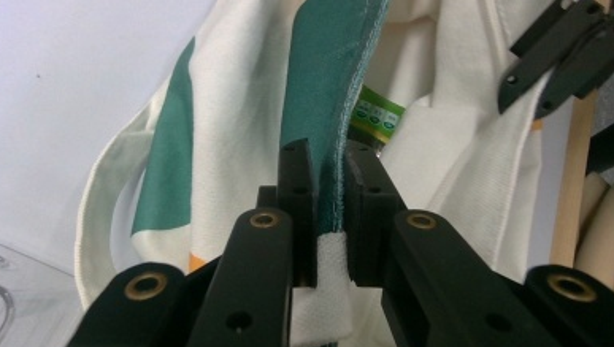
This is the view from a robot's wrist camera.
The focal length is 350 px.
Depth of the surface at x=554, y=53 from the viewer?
18.5 cm
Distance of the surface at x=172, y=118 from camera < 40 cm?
yes
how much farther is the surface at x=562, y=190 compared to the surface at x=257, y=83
7.9 cm
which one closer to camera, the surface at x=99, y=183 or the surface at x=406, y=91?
the surface at x=99, y=183
